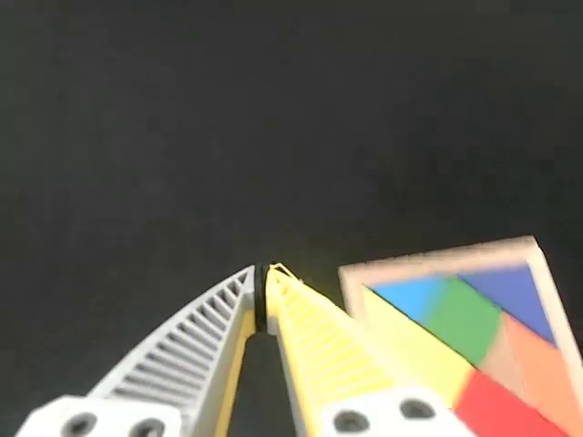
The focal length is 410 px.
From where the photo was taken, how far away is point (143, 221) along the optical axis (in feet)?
0.799

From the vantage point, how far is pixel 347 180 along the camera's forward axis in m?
0.255

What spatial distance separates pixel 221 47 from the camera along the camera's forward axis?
0.275m

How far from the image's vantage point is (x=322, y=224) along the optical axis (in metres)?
0.247

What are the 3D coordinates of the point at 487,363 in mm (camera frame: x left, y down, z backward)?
(-114, 83, -230)

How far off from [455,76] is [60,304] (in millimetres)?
280

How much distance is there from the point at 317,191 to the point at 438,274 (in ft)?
0.281

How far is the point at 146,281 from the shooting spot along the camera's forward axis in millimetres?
235

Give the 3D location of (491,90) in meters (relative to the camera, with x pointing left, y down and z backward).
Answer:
(-0.139, -0.081, -0.275)

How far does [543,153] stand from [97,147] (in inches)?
11.02

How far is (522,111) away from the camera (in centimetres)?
27.2

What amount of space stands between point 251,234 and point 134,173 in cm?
8.0

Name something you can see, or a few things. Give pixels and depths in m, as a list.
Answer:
- wooden tray [438, 257]: 0.245 m

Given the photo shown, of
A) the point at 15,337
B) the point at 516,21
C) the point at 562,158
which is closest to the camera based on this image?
the point at 15,337

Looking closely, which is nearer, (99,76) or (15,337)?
(15,337)

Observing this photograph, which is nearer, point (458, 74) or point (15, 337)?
point (15, 337)

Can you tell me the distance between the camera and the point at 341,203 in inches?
9.89

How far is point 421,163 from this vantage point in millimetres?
260
